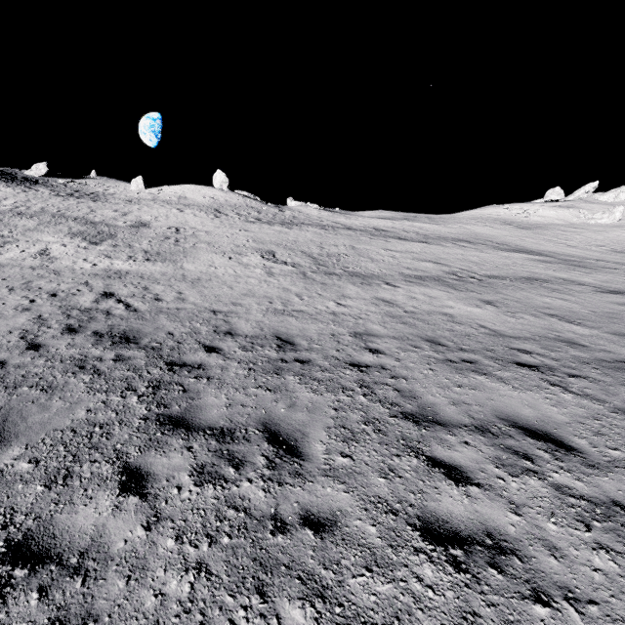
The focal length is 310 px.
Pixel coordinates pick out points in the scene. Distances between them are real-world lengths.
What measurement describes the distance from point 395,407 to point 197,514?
355 centimetres

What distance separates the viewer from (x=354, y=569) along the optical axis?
297cm

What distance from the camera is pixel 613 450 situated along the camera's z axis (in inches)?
186

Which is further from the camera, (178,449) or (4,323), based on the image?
(4,323)

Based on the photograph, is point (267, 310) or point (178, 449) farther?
point (267, 310)

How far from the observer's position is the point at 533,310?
40.5 ft

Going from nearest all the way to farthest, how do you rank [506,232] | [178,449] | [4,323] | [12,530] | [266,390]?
[12,530] → [178,449] → [266,390] → [4,323] → [506,232]

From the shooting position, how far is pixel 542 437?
16.3 ft

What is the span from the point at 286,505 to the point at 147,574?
4.71 ft

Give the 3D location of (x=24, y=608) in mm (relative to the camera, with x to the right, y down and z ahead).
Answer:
(-2371, 2443, 2576)

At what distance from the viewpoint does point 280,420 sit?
515 centimetres

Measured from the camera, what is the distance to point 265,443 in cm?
460

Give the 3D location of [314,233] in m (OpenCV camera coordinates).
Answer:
(0.22, -7.11, 28.28)

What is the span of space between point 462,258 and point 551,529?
72.7 feet

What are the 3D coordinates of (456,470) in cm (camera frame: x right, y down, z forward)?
(196, 214, 424)

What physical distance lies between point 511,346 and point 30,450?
10.5 m

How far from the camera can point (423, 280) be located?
648 inches

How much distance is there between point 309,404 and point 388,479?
195cm

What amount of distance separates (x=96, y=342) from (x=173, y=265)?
1002 centimetres

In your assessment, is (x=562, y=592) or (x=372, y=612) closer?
(x=372, y=612)

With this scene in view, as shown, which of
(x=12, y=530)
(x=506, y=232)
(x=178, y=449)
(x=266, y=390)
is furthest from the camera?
(x=506, y=232)

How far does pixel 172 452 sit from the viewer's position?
435 cm

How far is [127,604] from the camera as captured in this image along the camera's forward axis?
2.64 m
